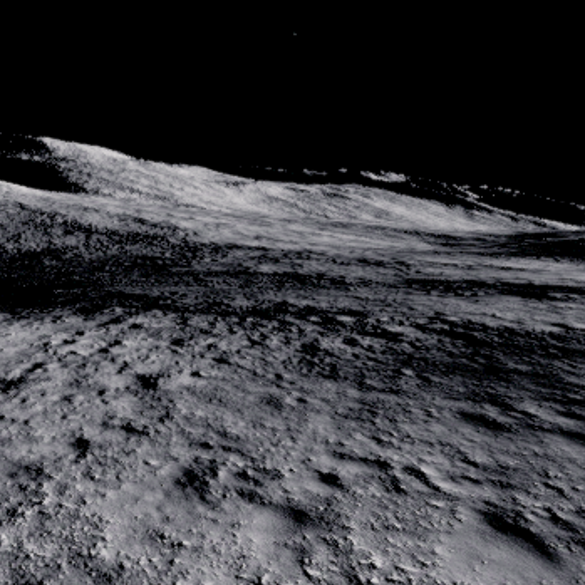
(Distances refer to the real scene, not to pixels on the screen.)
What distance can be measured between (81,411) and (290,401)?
14.1 ft

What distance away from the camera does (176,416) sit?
34.2ft

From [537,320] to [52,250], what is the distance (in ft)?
204

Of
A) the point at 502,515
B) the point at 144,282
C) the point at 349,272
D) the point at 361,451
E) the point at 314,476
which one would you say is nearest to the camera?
the point at 502,515

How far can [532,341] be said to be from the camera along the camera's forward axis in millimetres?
17694

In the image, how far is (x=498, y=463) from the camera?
858cm

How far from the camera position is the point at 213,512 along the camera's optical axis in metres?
6.67

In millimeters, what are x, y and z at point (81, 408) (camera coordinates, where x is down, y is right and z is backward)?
(2350, -4282, -10706)

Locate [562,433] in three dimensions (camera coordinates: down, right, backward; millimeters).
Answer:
(2543, 4835, -9862)

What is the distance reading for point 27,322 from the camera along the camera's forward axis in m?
24.6

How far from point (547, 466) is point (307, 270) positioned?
40027mm

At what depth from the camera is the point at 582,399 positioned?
11.8 meters

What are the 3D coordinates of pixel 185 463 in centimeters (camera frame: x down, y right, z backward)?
(261, -165, -814)

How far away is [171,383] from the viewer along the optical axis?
42.7 feet

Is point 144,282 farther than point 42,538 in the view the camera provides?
Yes

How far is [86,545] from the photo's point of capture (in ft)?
18.9

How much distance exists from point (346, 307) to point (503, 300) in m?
7.91

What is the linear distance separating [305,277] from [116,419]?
111 ft

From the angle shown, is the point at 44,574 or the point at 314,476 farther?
the point at 314,476

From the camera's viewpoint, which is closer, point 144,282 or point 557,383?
point 557,383

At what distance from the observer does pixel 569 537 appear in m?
6.46

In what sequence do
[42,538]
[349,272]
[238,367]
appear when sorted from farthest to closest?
[349,272]
[238,367]
[42,538]

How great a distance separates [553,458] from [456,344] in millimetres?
8959
